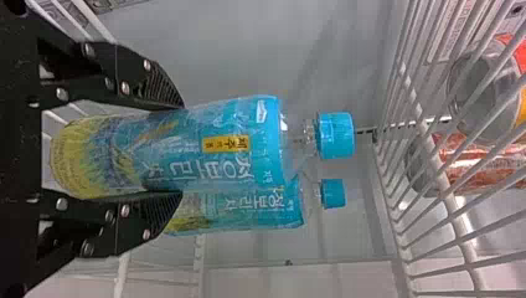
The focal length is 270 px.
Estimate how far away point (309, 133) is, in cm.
18.3
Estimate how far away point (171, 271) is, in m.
0.381
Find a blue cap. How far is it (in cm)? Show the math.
Location: (335, 128)
Opposite edges: (333, 114), (337, 158)
Span in pixels = √((337 − 333)² + (158 − 114)²) = 44 px
True span ≈ 3.0 cm
Distance = focal length × true span ÷ span in pixels = 270 × 3.0 ÷ 44 = 18.4 cm
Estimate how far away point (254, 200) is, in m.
0.267
